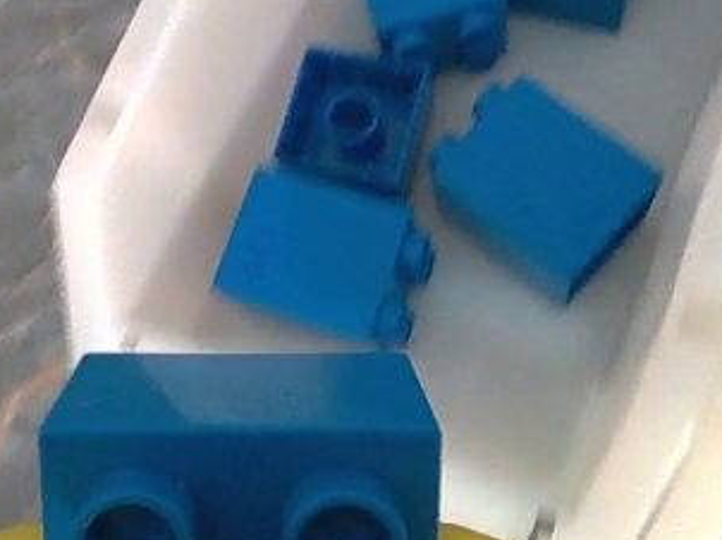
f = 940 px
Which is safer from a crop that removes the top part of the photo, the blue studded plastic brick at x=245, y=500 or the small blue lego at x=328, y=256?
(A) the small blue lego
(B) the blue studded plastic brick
B
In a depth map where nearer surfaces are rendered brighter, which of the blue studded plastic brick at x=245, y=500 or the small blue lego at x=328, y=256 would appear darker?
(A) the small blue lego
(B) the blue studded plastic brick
A
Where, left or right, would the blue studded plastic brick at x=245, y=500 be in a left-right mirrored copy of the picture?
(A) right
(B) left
A
